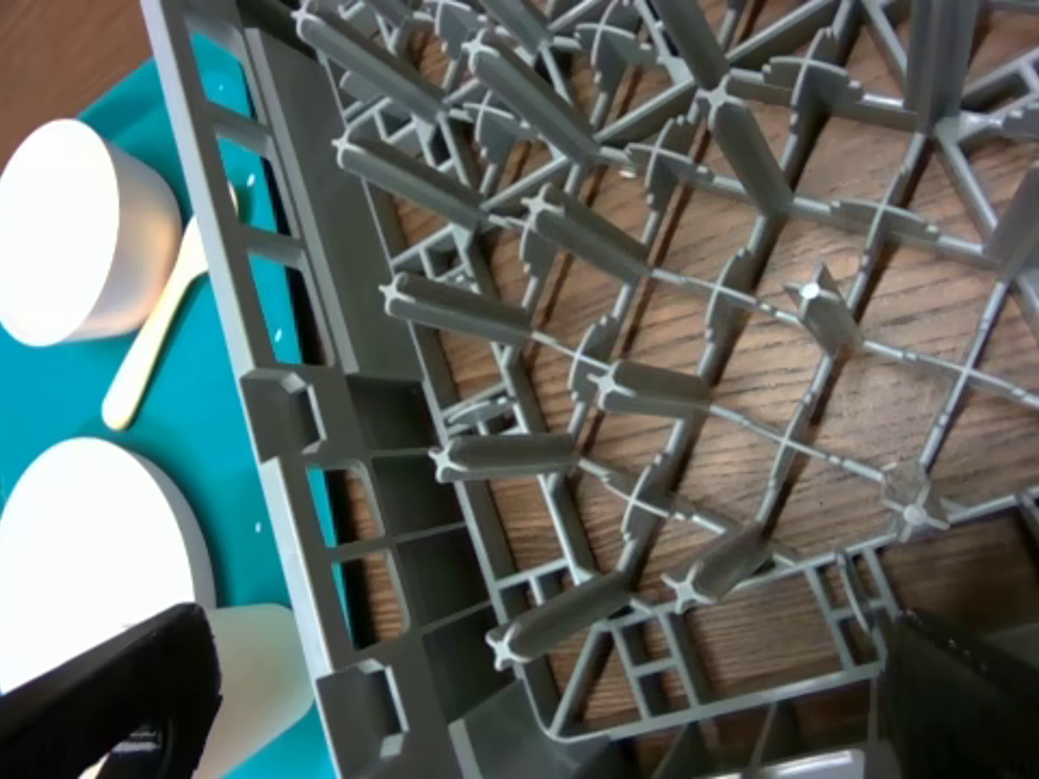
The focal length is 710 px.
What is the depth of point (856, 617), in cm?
21.8
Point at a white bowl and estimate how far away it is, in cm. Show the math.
Location: (85, 228)
Endpoints: (13, 334), (131, 157)
Size in the image = √((131 − 13)² + (334 − 157)²) = 213 px
Real size ≈ 11.6 cm
Distance from the camera = focal length × real size / size in the image = 710 × 11.6 / 213 = 38.7 cm
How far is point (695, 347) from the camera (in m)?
0.26
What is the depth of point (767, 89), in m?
0.24
